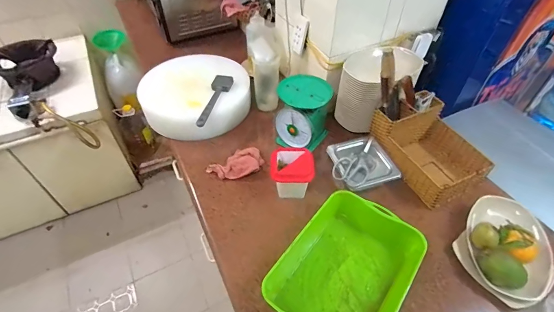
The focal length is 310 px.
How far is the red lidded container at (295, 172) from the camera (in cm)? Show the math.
Opposite edges: (291, 147), (291, 198)
True size parallel to the image plane ≈ 14.3 cm
Apparent size = 198 - 147 = 51 px
Distance from the camera = focal length * true size / apparent size = 310 * 14.3 / 51 = 86.9 cm
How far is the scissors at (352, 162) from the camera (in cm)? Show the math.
Opposite edges: (331, 171), (373, 140)
True size parallel to the image plane ≈ 15.0 cm
Apparent size = sqrt((373 - 331)^2 + (171 - 140)^2) = 52 px
Distance from the camera = focal length * true size / apparent size = 310 * 15.0 / 52 = 89.4 cm
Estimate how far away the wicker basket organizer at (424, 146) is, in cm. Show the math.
Opposite edges: (379, 109), (452, 199)
True size parallel to the image plane ≈ 34.8 cm
Apparent size = sqrt((452 - 379)^2 + (199 - 109)^2) = 116 px
Distance from the camera = focal length * true size / apparent size = 310 * 34.8 / 116 = 93.0 cm
